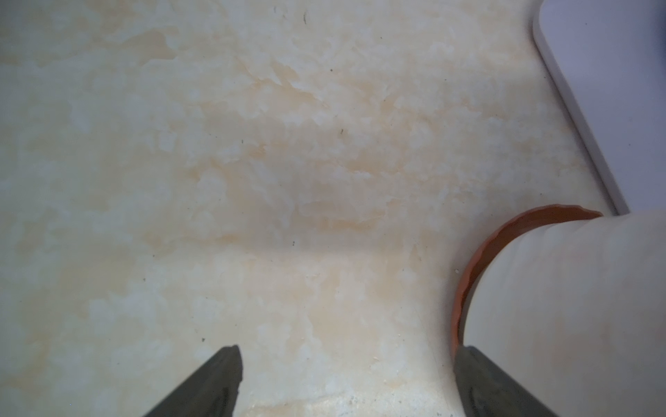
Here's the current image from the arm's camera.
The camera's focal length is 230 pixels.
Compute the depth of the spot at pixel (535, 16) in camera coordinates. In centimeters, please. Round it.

About 24 centimeters

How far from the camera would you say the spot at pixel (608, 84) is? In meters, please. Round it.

About 0.25 meters

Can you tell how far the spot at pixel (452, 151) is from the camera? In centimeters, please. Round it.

About 22 centimeters

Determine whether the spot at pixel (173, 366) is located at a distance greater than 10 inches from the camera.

No

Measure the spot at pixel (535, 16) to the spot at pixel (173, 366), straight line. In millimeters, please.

About 440 millimeters

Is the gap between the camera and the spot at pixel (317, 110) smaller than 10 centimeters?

No

